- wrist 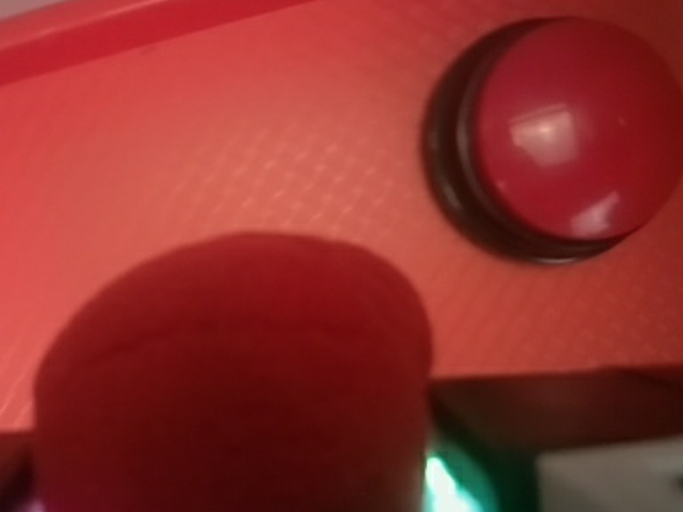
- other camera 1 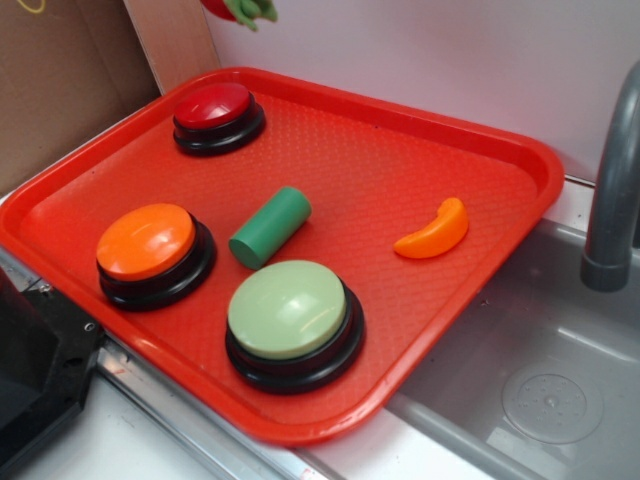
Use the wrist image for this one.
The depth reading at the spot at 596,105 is 191 mm.
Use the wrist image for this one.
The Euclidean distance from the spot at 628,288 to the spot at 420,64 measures 117 mm.
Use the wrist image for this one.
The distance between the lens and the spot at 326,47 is 224 mm.
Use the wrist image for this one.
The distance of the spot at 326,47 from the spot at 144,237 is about 100 mm.
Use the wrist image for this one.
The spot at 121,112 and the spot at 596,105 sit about 163 mm from each other.
